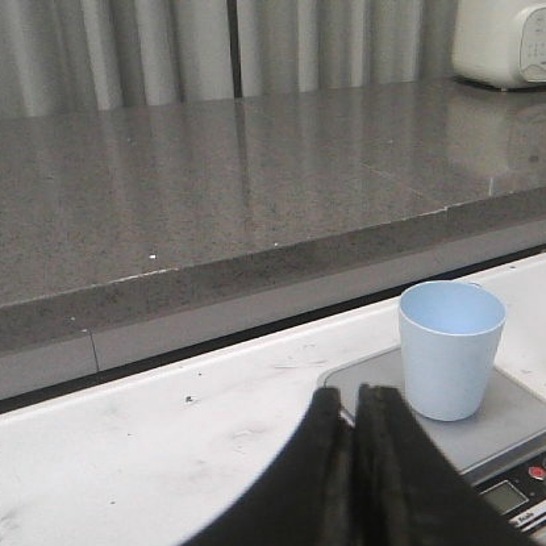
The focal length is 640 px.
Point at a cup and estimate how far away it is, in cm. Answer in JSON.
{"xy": [451, 319], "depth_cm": 48.7}
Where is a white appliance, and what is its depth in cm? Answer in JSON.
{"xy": [512, 45], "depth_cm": 119.9}
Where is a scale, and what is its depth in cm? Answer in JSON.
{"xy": [526, 466], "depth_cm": 45.8}
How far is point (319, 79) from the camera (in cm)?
128.2
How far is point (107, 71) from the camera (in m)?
1.067
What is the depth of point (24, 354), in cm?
52.7
